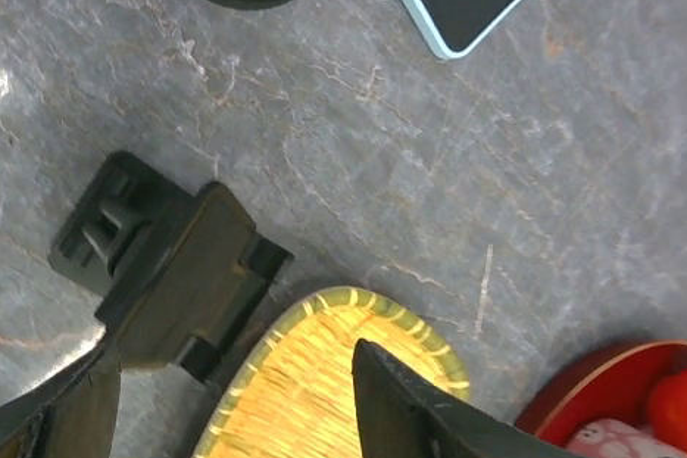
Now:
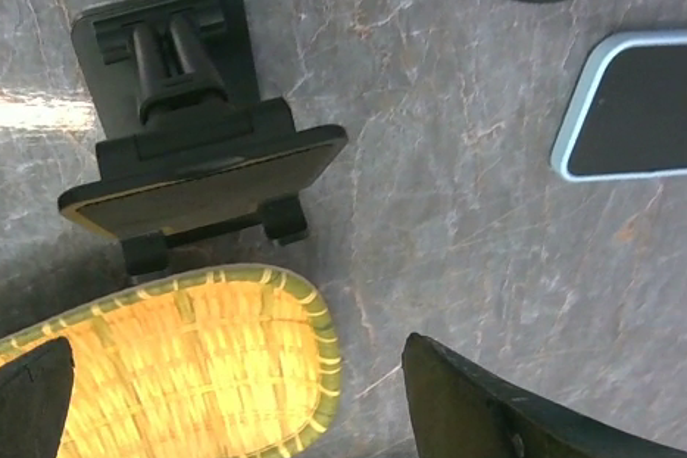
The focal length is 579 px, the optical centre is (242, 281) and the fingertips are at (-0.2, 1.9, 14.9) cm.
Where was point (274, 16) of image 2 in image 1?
[162, 145]
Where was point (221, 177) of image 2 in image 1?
[172, 270]
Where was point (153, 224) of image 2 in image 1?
[179, 334]
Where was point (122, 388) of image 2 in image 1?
out of view
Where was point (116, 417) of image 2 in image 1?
out of view
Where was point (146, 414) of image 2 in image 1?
out of view
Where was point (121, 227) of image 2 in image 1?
[158, 352]
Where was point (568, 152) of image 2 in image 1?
[440, 40]
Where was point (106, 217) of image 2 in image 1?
[134, 354]
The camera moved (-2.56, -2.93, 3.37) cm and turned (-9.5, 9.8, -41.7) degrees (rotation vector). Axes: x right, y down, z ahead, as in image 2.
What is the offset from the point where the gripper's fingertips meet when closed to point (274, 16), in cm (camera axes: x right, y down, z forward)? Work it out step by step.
Match in image 1: (162, 145)
Lens distortion: small
Without the rotation = (162, 145) rotated by (9.5, -9.8, 41.7) degrees = (216, -15)
Disparity in x = 216 - 274 = -58 px
Pixels from centre = 216 - 242 = -26 px
Depth = (focal length * move right - pixels from centre * move ahead) / disparity = (579 * (-2.56) - (-26) * 3.37) / (-58) = (-1482.24 - (-87.62)) / (-58) = -1394.62 / (-58) = 24.0 cm
Right of the camera = (x - centre x) * depth / focal length = (274 - 242) * 24.0 / 579 = 1.3 cm
Down from the camera = (y - centre y) * depth / focal length = (16 - 281) * 24.0 / 579 = -11.0 cm
Offset = (right, down, depth) - fingertips = (1.3, -11.0, 24.0) - (-0.2, 1.9, 14.9) = (1.5, -12.9, 9.1) cm
If I closed now, would that point be between the fingertips? no
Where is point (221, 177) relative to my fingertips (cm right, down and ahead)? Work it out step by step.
Match in image 1: (172, 270)
Lens distortion: small
Without the rotation = (172, 270) rotated by (9.5, -9.8, 41.7) degrees = (136, 97)
Disparity in x = 136 - 221 = -85 px
Pixels from centre = 136 - 242 = -106 px
Depth = (focal length * move right - pixels from centre * move ahead) / disparity = (579 * (-2.56) - (-106) * 3.37) / (-85) = (-1482.24 - (-357.22)) / (-85) = -1125.02 / (-85) = 13.2 cm
Right of the camera = (x - centre x) * depth / focal length = (221 - 242) * 13.2 / 579 = -0.5 cm
Down from the camera = (y - centre y) * depth / focal length = (177 - 281) * 13.2 / 579 = -2.4 cm
Offset = (right, down, depth) - fingertips = (-0.5, -2.4, 13.2) - (-0.2, 1.9, 14.9) = (-0.3, -4.3, -1.7) cm
If I closed now, would that point be between the fingertips? no
